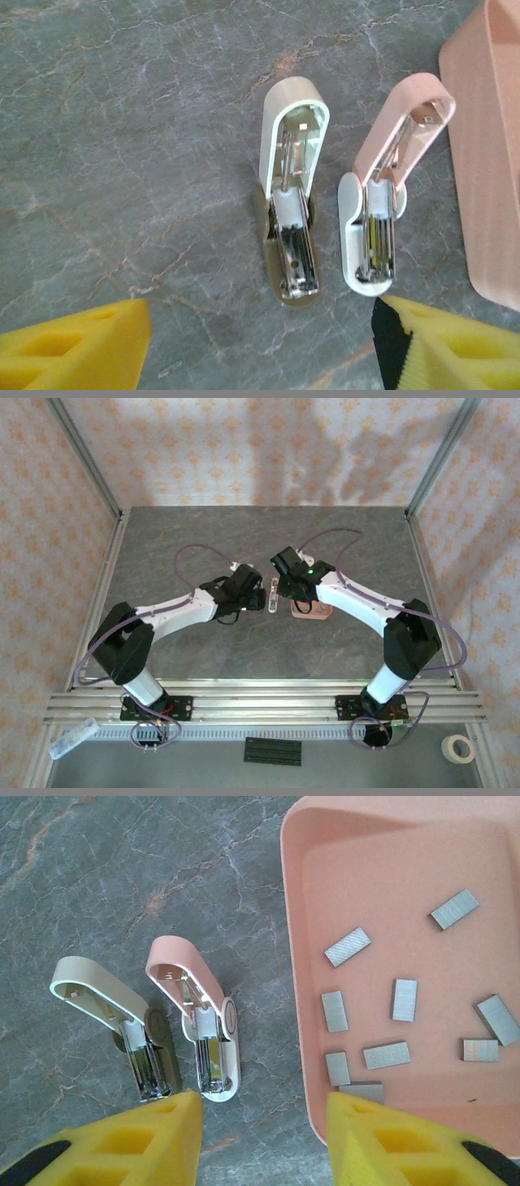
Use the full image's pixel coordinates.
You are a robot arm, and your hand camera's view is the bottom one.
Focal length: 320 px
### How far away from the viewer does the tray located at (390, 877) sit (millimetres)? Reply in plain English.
That's 189 mm.

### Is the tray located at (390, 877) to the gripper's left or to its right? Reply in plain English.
That's right.

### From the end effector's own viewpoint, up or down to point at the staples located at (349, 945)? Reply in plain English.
Direction: up.

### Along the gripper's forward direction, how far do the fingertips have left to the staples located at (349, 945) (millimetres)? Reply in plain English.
Close to 112 mm.

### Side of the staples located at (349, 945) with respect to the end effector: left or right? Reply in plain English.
Right for the staples located at (349, 945).

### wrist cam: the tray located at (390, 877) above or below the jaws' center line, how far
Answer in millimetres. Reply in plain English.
Move 49 mm up.

